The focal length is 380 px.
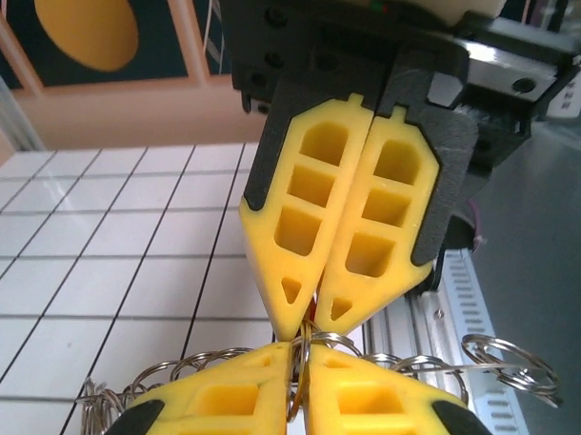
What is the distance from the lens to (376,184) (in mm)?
96

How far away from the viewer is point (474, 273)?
18.00 inches

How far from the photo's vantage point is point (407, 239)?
9.5 centimetres

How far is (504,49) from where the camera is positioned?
0.354ft

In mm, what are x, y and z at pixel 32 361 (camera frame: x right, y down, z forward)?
(-295, 165, 426)

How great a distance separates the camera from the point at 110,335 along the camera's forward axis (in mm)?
442

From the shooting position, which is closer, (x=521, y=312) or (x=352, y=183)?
(x=352, y=183)

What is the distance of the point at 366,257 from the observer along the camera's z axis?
10.4 cm

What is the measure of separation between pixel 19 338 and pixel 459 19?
54.7 cm

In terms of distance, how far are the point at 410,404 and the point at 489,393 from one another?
0.363m

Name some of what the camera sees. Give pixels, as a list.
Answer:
- keyring (523, 374)

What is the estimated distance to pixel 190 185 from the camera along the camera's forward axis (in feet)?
2.135

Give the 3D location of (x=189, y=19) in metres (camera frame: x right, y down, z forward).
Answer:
(-0.177, -0.345, 0.657)

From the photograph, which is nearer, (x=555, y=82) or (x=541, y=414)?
(x=555, y=82)

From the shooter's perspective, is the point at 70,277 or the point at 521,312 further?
the point at 70,277

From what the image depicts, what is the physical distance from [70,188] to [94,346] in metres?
0.359

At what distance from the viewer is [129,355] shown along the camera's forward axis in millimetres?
420

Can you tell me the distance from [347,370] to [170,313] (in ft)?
1.389
